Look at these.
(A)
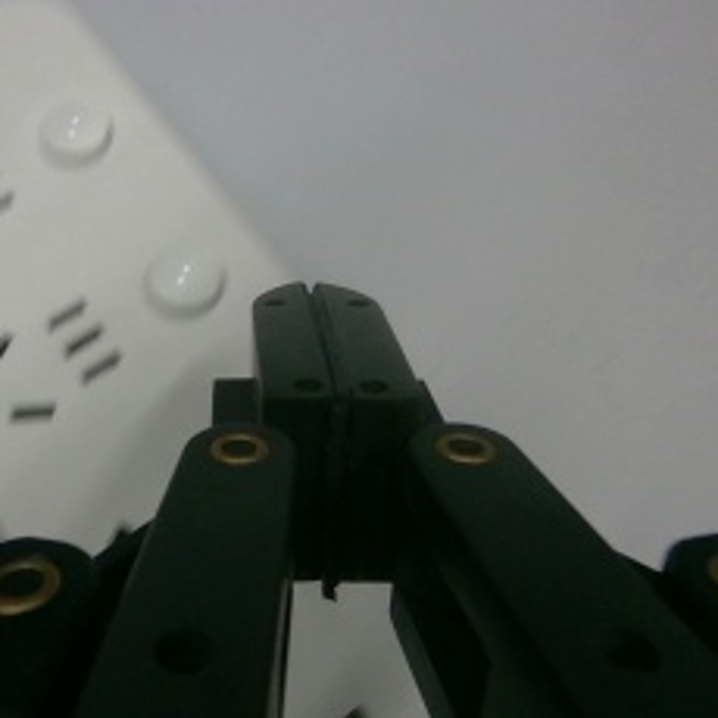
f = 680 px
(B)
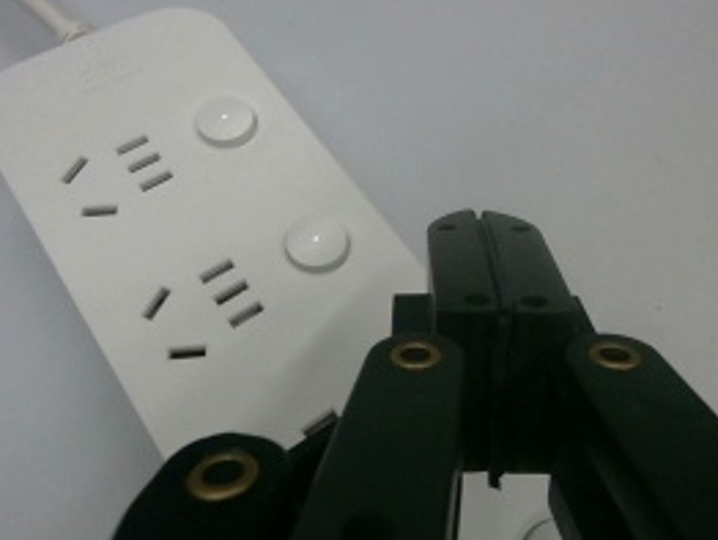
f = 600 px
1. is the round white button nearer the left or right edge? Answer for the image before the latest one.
left
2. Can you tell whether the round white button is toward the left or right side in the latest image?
left
